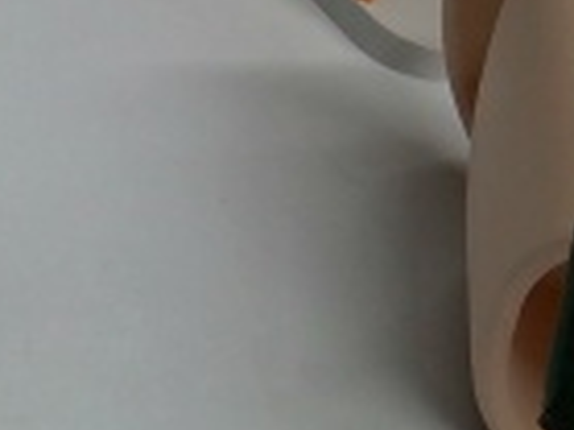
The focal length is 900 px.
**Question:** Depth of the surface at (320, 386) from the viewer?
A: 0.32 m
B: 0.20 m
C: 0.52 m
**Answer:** B

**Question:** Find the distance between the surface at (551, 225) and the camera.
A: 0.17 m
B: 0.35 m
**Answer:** A

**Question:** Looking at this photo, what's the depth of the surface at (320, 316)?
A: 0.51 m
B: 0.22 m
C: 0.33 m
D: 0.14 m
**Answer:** B

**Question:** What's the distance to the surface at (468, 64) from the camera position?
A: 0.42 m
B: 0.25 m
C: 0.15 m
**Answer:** B

